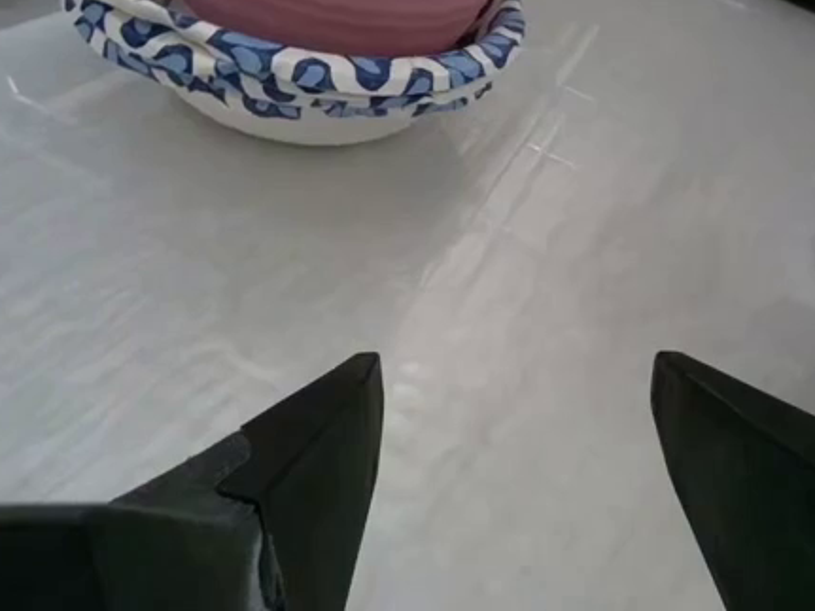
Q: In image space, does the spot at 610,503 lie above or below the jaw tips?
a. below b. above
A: a
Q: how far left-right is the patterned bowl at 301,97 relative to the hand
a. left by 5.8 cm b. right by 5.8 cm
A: a
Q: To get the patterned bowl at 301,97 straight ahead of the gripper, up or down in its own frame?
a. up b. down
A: a
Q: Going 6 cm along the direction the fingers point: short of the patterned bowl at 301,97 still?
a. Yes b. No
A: a
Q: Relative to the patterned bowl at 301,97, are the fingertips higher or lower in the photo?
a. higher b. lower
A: b
